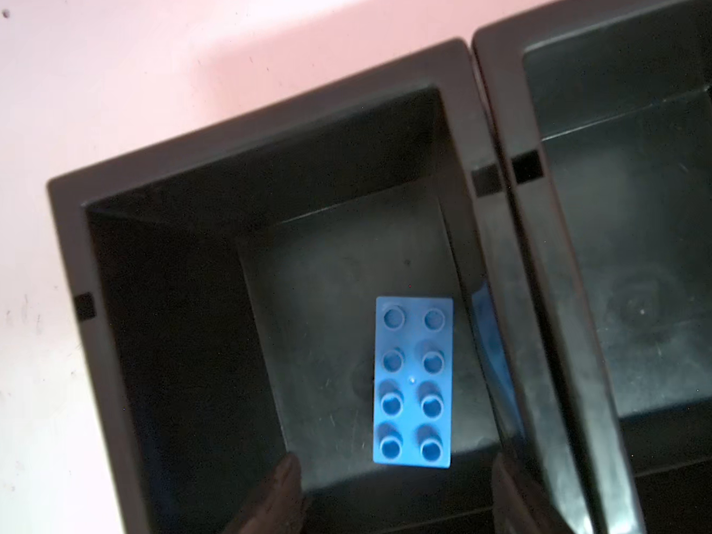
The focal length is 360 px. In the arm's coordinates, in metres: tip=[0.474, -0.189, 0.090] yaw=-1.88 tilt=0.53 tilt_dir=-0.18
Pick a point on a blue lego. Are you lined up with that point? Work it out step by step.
Blue lego: at (412, 381)
Where the gripper would land: (405, 410)
Offset right in the picture ~ 0.003 m
Offset up in the picture ~ 0.011 m
Picture right, in the arm's axes = (cos(yaw), sin(yaw)) = (cos(-1.88), sin(-1.88)) = (-0.304, -0.953)
Picture up, in the arm's axes = (-sin(yaw), cos(yaw)) = (0.953, -0.304)
Move = offset right * picture right + offset up * picture up = 0.003 * (-0.304, -0.953) + 0.011 * (0.953, -0.304) = (0.010, -0.006) m
Target = tip + move = (0.474, -0.189) + (0.010, -0.006) = (0.484, -0.195) m
Distance to move = sqrt(0.010**2 + (-0.006)**2) = 0.012 m
Lined up (within 0.02 m)? 0.012 < 0.02, so yes
